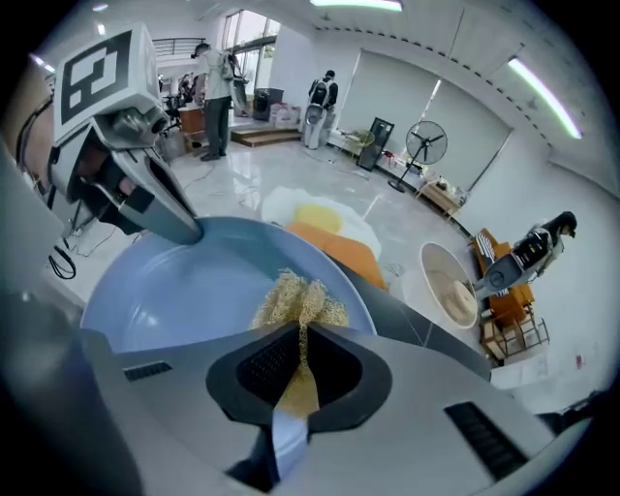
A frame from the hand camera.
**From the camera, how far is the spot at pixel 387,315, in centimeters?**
15.1

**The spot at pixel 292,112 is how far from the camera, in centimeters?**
255.8

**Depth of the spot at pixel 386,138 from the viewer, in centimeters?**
202.3

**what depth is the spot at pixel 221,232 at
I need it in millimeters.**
136

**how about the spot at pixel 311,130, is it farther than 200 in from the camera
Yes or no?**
no

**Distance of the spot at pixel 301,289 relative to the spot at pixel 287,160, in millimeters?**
2415

